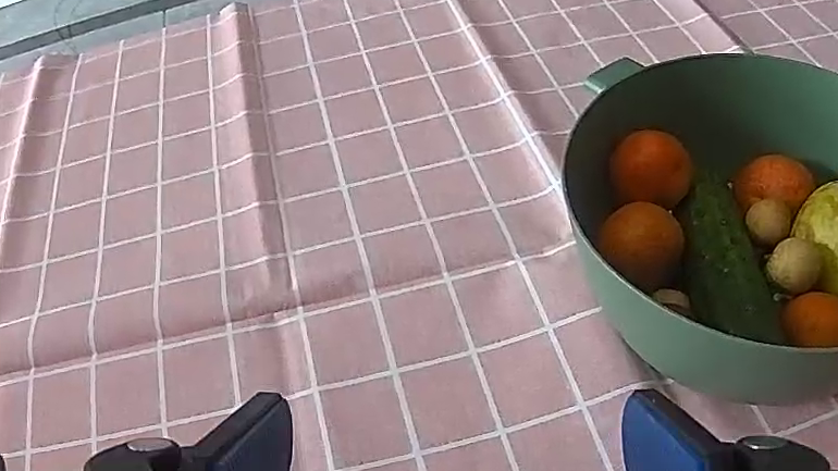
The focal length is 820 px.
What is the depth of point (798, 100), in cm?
41.3
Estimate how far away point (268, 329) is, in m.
0.408
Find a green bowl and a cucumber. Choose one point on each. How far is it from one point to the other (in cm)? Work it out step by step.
Green bowl: at (732, 109), depth ≈ 42.4 cm
Cucumber: at (721, 265), depth ≈ 35.7 cm
Difference in the image plane ≈ 8.7 cm
Depth difference = 42.4 − 35.7 = 6.7 cm
Total distance = √(difference in the image plane² + depth difference²) = √(8.7² + 6.7²) = 11.0 cm
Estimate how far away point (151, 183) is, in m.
0.499
